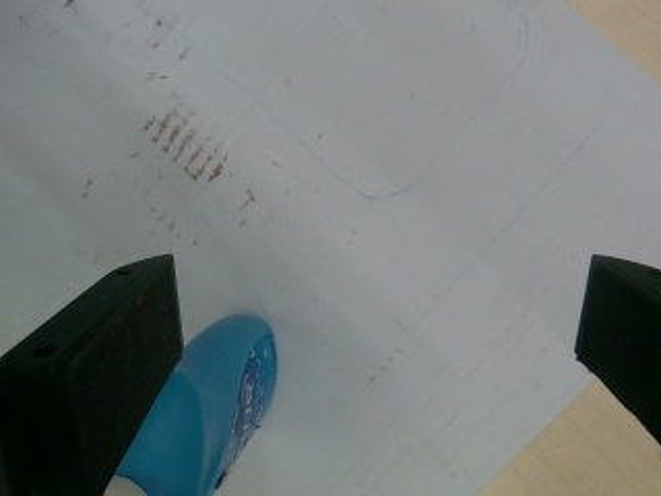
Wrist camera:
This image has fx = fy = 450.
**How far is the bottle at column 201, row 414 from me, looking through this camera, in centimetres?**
About 21.4 centimetres

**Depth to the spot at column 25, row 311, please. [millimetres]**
About 368 millimetres

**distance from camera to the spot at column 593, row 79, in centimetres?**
About 32.1 centimetres

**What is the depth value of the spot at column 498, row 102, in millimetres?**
About 327 millimetres

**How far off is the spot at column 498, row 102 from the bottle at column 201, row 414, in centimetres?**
About 28.6 centimetres

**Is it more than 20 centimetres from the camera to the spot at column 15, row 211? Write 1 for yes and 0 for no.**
1

